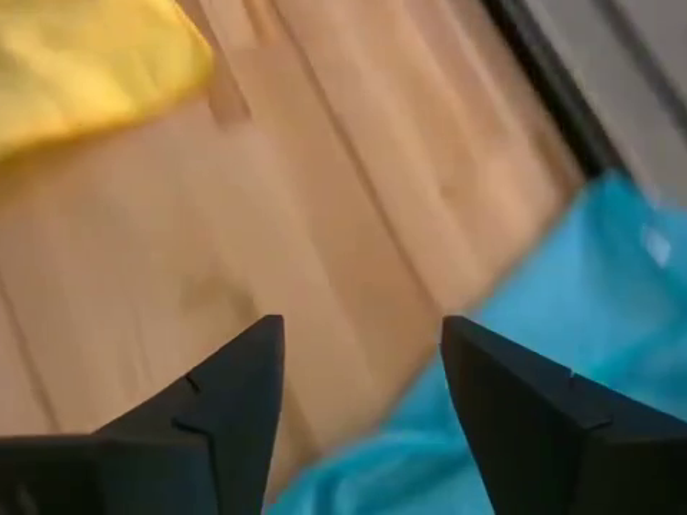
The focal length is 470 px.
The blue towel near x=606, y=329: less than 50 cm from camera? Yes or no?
Yes
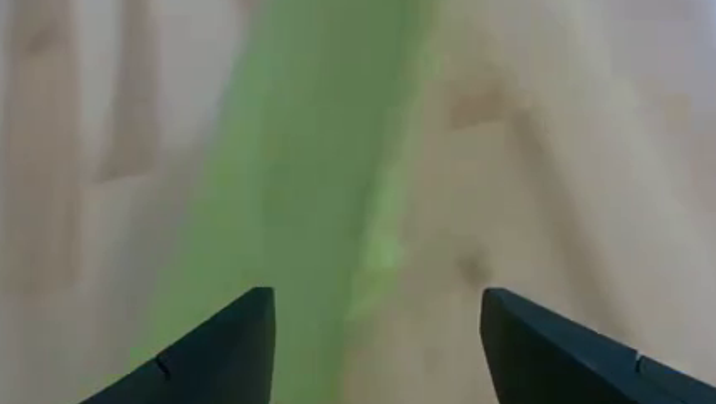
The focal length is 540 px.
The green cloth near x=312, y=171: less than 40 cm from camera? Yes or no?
Yes
